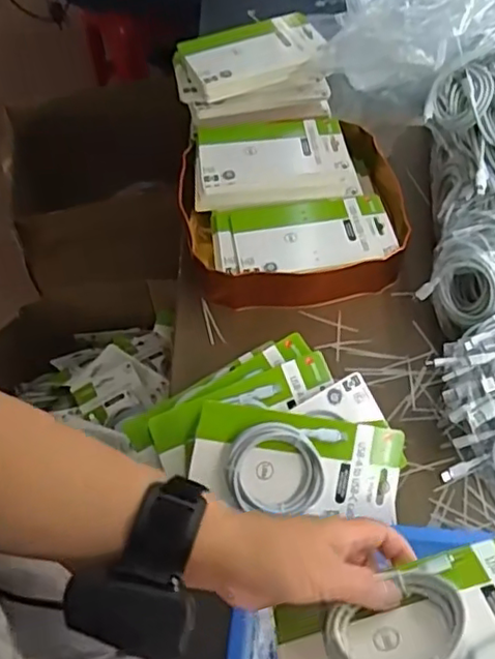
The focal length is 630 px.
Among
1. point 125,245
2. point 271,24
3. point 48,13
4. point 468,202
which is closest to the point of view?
point 468,202

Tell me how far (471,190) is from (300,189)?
0.20m

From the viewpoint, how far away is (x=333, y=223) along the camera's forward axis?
28.35 inches

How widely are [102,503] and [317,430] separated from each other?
0.709 feet

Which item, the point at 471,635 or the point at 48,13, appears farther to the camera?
the point at 48,13

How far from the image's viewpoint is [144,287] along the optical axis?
3.924 ft

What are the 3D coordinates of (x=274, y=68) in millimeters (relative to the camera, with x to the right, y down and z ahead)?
(36, -336, 784)

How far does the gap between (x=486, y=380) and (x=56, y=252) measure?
3.271ft

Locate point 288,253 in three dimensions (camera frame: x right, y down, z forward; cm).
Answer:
(4.7, -8.6, 69.7)

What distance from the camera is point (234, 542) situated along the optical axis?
37.8 cm

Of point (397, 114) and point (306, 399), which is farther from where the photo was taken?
point (397, 114)

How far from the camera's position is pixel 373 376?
0.66 metres

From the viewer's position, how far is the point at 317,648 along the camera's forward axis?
1.256 ft

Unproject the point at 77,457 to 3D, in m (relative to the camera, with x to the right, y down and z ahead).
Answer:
(-0.097, 0.072, 0.380)

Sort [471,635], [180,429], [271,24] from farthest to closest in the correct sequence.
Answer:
[271,24]
[180,429]
[471,635]

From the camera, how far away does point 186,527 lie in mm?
370

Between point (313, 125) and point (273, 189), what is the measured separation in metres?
0.12

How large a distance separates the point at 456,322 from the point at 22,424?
1.498 feet

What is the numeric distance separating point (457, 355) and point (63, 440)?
1.175 ft

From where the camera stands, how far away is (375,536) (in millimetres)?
415

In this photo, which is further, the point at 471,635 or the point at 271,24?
the point at 271,24

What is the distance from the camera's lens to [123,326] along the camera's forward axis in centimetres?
125.2

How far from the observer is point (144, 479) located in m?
0.39
